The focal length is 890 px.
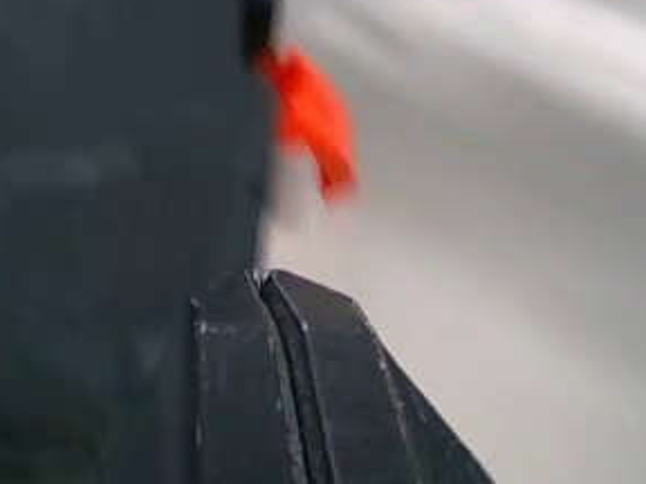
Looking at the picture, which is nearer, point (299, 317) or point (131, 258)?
point (299, 317)

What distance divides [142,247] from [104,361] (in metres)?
0.026

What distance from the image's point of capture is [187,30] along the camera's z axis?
21.4 cm

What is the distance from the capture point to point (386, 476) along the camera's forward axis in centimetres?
6.4

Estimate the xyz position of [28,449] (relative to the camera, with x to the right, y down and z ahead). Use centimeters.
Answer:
(-5.3, 3.7, 15.2)

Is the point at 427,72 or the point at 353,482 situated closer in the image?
the point at 353,482

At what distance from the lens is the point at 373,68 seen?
318 millimetres

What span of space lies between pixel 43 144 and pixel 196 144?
3.3 centimetres

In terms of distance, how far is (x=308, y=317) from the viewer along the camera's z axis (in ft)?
0.256

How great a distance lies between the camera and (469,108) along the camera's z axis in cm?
32.5

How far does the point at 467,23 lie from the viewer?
0.360 metres

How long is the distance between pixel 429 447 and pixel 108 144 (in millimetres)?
131

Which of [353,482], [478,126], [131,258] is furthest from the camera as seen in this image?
[478,126]

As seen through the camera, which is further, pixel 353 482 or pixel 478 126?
pixel 478 126

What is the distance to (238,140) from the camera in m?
0.198

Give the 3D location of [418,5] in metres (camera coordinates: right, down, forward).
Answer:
(0.036, -0.092, 0.354)

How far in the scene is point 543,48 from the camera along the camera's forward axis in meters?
0.370

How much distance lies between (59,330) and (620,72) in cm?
29.2

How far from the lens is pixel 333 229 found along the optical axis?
0.860ft

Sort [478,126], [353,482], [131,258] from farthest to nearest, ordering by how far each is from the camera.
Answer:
[478,126] > [131,258] > [353,482]

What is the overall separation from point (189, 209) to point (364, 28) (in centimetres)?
17.1

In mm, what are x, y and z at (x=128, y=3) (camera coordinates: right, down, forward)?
(-48, -59, 214)

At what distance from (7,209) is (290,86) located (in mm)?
99
